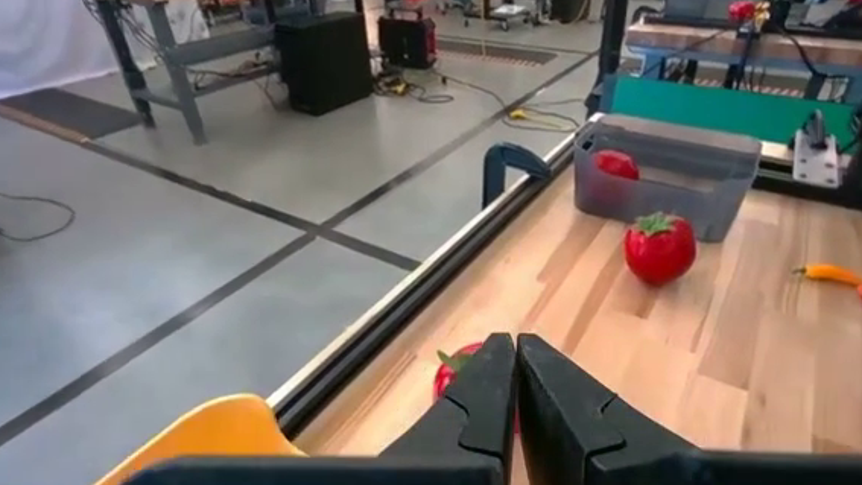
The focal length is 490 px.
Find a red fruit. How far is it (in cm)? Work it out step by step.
Pixel: (660, 240)
Opposite edges: (660, 213), (660, 285)
Apparent size = 285 - 213 = 72 px
True size: about 6.9 cm
Distance from the camera = focal length * true size / apparent size = 490 * 6.9 / 72 = 47.0 cm
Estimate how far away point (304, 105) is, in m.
3.60
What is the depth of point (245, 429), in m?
0.28
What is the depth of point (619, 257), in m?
0.53
